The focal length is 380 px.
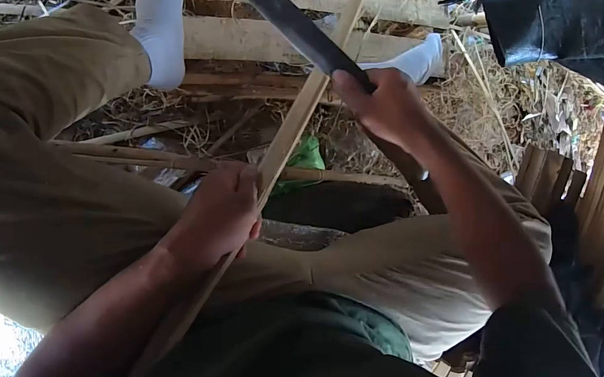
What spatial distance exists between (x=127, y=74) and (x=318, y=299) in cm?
39.6

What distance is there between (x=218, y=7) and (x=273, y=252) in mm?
568

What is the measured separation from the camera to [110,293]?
29.2 centimetres

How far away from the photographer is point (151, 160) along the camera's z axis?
2.472 ft

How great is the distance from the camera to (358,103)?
464 millimetres

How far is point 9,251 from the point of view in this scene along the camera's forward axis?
25.6 cm

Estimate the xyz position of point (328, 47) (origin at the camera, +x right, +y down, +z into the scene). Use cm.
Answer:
(3.6, -17.5, 45.6)

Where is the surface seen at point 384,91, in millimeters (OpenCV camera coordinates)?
(102, -115, 446)

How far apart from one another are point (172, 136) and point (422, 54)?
64.2 centimetres

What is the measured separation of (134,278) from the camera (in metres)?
0.298

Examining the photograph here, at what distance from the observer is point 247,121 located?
40.08 inches

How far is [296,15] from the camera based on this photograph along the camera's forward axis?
1.438 ft

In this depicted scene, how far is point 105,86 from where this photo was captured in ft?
1.469

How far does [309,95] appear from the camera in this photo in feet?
1.510

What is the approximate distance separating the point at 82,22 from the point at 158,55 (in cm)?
13.6

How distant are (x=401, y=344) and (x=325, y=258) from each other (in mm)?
153

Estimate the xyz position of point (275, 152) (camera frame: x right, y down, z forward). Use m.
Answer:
(-0.029, -0.039, 0.418)
